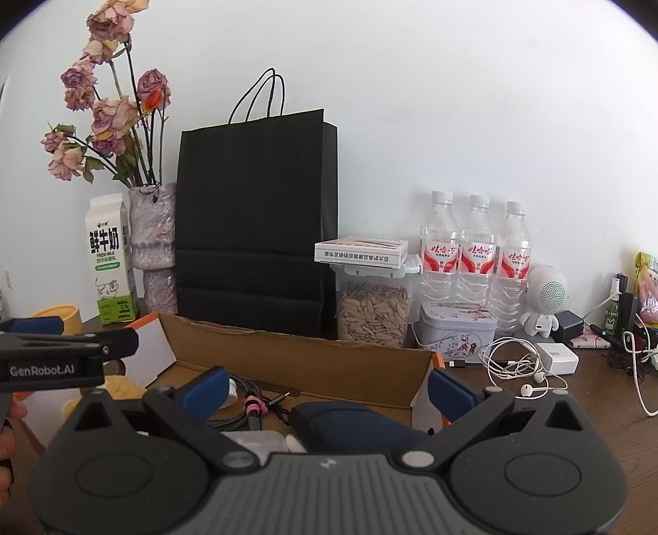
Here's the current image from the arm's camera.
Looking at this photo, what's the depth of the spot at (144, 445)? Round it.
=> 5 cm.
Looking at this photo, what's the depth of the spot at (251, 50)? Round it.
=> 43 cm.
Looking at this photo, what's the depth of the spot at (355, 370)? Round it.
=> 29 cm.
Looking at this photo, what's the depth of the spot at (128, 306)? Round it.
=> 47 cm.
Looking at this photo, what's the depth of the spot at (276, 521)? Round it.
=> 4 cm.
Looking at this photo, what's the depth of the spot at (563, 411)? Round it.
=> 7 cm.
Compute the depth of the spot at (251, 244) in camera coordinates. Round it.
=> 42 cm.
